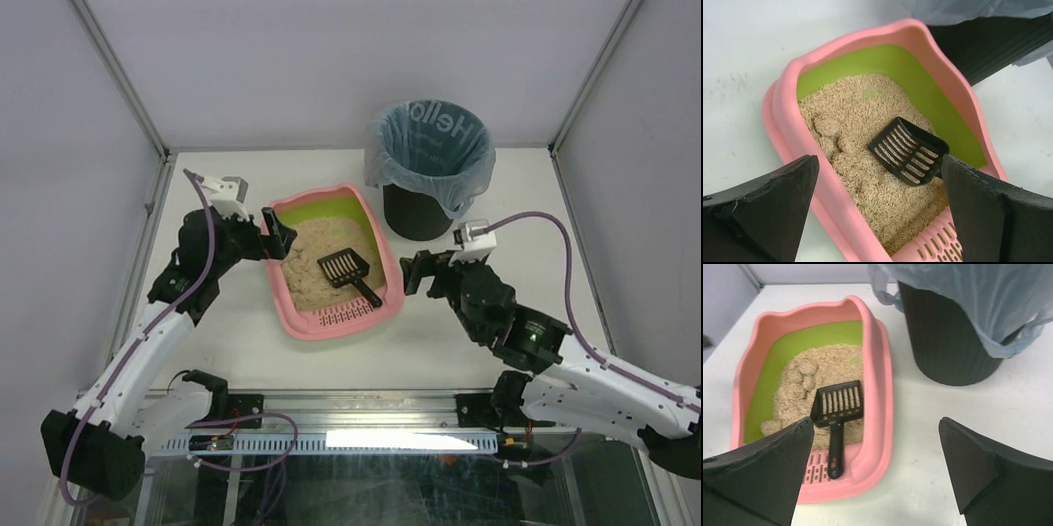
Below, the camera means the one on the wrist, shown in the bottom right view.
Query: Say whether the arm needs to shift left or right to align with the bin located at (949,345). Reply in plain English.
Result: For the bin located at (949,345), it's right.
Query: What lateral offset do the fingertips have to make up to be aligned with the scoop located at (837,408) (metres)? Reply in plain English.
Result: 0.083 metres left, approximately.
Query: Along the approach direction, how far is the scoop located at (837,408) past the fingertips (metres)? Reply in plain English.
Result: Roughly 0.172 metres.
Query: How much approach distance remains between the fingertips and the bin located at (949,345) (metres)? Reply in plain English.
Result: 0.183 metres in the pointing direction.
